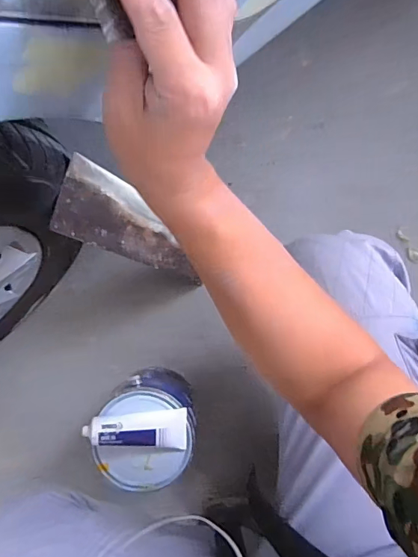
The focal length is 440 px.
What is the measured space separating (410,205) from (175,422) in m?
0.547

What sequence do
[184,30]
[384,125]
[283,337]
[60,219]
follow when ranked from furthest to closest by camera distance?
1. [384,125]
2. [60,219]
3. [283,337]
4. [184,30]

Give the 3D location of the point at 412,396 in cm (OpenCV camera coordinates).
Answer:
(14.0, 8.1, 30.1)

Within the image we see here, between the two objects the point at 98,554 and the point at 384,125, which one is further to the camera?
the point at 384,125

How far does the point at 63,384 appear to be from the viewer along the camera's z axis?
0.812 meters

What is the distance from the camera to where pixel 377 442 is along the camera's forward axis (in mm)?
287

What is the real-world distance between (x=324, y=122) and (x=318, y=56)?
0.374 ft

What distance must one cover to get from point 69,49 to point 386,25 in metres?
0.677

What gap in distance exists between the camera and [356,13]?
747mm

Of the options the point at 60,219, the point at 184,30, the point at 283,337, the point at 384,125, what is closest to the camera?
the point at 184,30

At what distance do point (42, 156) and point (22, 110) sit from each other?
0.506 feet

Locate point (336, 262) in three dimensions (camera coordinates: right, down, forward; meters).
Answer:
(0.147, -0.019, 0.503)

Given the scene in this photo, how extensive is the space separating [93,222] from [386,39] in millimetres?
598

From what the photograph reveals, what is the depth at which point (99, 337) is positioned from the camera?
31.31 inches

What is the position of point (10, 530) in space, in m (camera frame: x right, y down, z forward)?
(-0.238, 0.303, 0.529)

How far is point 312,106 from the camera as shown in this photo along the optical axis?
30.38 inches

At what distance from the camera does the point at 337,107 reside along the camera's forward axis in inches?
30.14

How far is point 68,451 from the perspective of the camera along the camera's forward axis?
803 mm

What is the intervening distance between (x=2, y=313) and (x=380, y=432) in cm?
60.4

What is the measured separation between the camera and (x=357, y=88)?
2.472ft

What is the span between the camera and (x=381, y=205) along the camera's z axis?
29.88 inches

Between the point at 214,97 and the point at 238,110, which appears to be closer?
the point at 214,97

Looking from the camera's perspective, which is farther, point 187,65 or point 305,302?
point 305,302
